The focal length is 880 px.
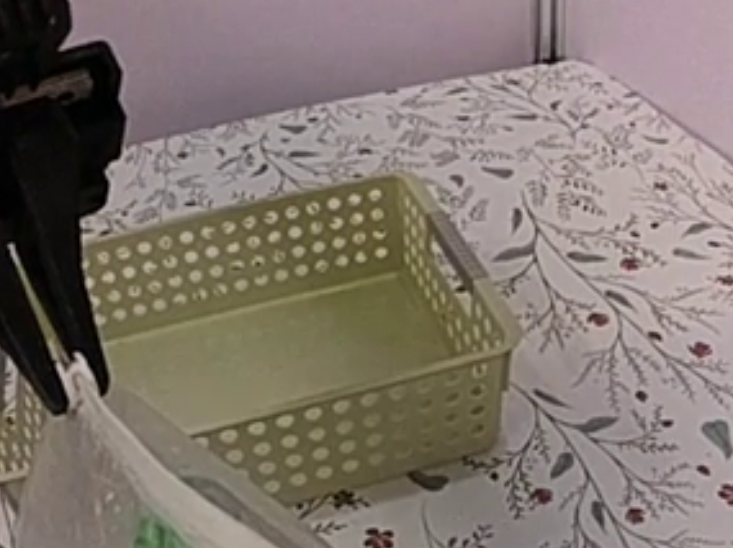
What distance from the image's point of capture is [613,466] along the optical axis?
1.576 ft

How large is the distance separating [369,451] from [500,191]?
343 millimetres

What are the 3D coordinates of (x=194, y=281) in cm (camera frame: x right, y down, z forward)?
(-12.1, 0.5, 60.8)

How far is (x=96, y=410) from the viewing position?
22.5 centimetres

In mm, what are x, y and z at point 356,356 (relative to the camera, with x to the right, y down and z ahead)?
(-7, 54, 576)

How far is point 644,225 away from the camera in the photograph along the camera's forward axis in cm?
68.4

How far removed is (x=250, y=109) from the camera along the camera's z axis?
967mm

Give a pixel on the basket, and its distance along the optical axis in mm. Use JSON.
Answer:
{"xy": [276, 320], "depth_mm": 616}

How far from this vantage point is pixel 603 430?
505mm

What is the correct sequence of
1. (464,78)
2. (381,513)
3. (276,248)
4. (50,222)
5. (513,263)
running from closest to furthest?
(50,222), (381,513), (276,248), (513,263), (464,78)

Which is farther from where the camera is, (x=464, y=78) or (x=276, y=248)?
(x=464, y=78)

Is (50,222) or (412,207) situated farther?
(412,207)

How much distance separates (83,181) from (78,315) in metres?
0.065

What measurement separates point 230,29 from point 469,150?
300mm

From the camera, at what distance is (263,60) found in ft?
3.085

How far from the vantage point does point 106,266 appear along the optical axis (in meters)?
0.586

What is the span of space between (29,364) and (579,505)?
0.323 meters

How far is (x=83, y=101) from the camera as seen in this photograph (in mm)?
276
